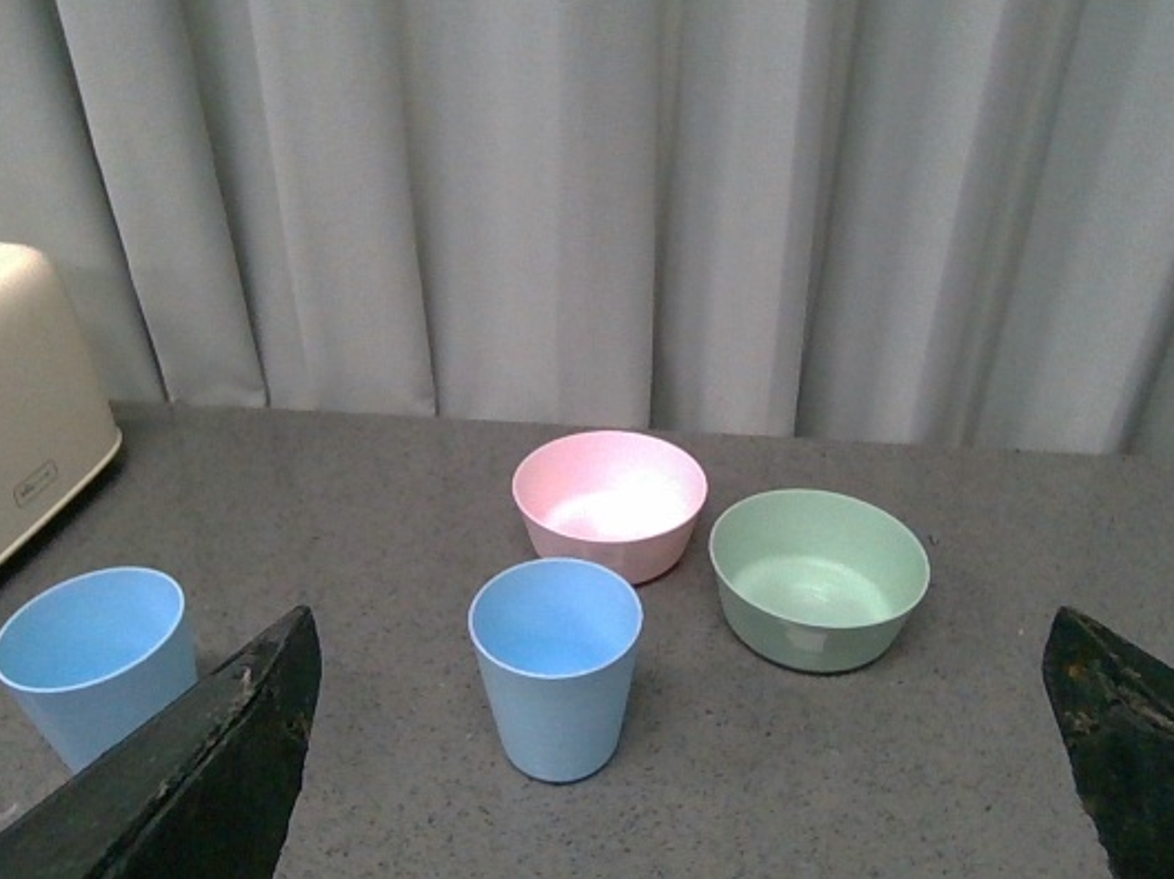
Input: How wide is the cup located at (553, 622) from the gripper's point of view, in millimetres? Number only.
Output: 67
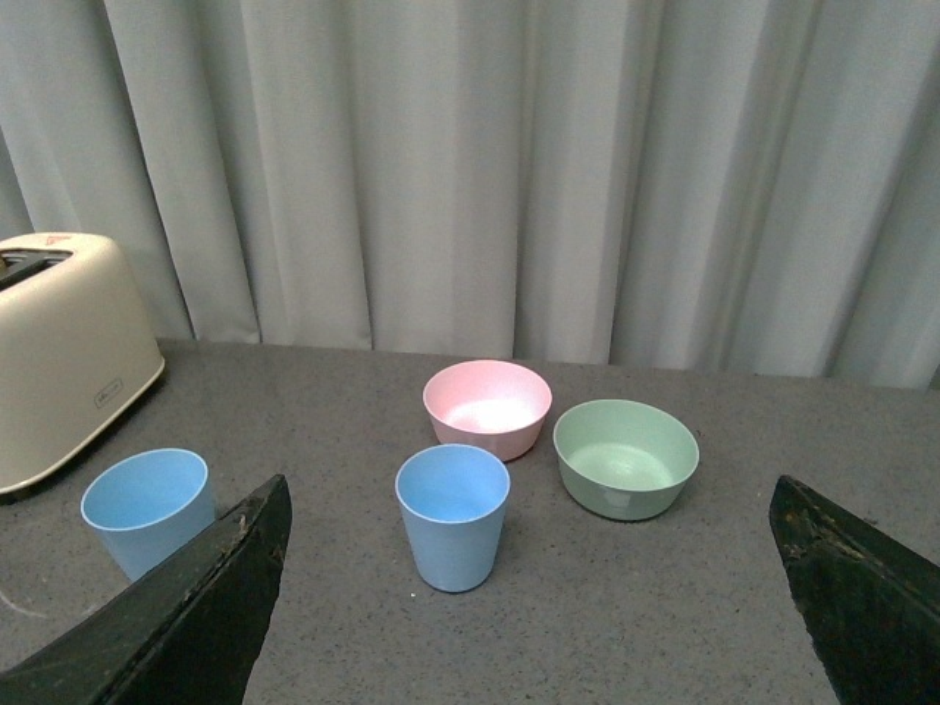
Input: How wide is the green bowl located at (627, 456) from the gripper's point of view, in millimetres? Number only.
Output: 115
